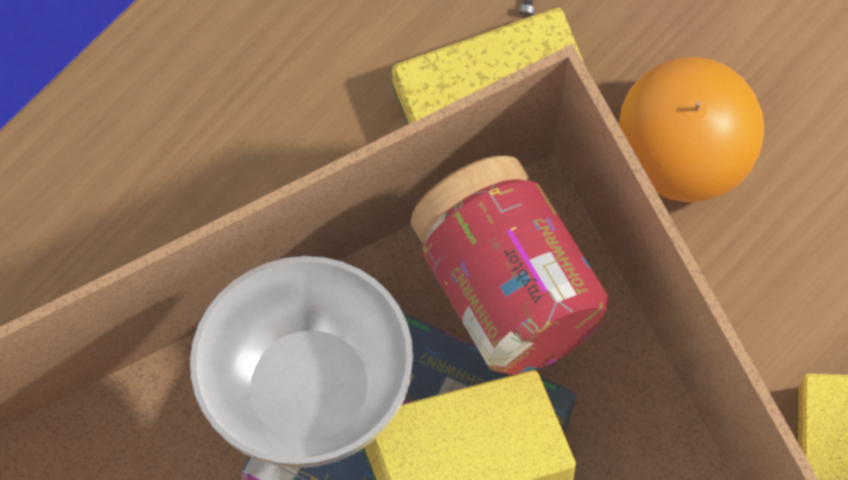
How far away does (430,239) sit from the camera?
1681mm

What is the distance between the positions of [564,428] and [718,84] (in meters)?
0.20

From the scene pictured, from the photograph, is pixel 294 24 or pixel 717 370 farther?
pixel 294 24

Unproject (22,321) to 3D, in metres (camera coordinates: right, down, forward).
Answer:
(-0.200, 0.041, 1.631)

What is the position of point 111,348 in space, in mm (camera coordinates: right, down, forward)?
(-167, 58, 1748)

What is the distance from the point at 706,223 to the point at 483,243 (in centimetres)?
20.7

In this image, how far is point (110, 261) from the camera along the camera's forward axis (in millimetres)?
1816

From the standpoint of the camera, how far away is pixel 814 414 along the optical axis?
1.76m

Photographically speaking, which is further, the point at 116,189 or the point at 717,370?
the point at 116,189

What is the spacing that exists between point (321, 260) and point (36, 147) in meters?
0.24

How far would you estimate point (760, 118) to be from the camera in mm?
1786

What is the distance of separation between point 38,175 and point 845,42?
460mm

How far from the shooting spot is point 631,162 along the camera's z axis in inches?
65.18

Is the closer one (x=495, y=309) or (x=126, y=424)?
(x=495, y=309)

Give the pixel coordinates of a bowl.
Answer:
(301, 361)

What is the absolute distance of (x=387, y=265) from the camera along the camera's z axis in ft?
5.95

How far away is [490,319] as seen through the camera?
1.66m

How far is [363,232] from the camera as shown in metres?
1.79
